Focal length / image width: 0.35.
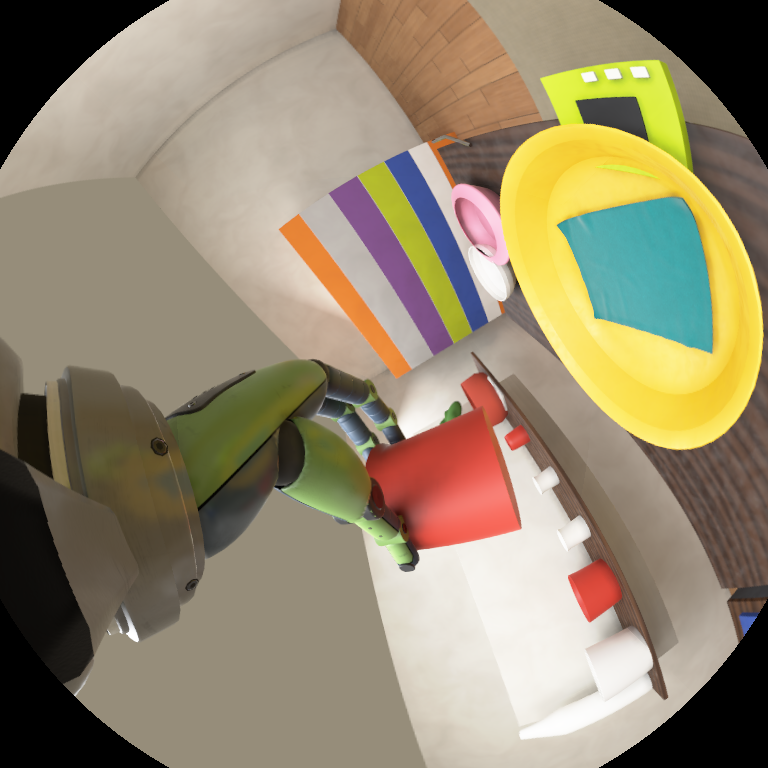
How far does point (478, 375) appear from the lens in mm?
1530

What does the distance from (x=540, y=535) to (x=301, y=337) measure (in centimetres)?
303.9

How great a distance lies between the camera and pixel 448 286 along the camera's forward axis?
7.609ft

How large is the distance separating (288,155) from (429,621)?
4254 millimetres

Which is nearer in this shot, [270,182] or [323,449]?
[323,449]

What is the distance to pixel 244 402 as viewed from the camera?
69 millimetres

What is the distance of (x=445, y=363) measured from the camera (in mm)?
3140

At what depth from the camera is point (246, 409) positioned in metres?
0.07

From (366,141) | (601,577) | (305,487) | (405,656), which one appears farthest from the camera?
(366,141)

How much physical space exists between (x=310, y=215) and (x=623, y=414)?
216.9 centimetres

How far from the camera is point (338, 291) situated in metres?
2.14

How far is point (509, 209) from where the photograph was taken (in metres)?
0.50

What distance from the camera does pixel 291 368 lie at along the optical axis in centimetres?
10.2

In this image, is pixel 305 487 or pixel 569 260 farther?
pixel 569 260

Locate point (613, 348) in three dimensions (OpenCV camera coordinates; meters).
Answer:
(0.649, -0.100, 0.548)

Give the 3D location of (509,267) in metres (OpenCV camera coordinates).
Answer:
(0.506, -0.470, 0.916)

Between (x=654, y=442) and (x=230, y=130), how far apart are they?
11.429ft

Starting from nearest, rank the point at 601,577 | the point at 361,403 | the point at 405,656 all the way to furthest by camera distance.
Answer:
the point at 361,403 < the point at 601,577 < the point at 405,656

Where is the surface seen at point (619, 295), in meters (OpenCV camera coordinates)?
(0.576, -0.217, 0.442)

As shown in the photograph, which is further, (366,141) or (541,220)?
(366,141)

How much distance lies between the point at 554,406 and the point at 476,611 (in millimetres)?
1846

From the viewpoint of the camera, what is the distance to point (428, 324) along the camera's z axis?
2.54 m

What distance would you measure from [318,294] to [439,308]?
1343mm
